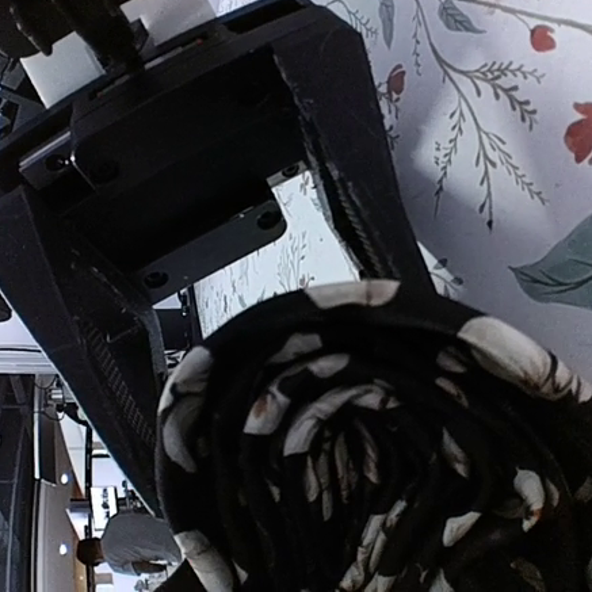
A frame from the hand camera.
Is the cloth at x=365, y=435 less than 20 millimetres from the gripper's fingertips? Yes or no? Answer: No.
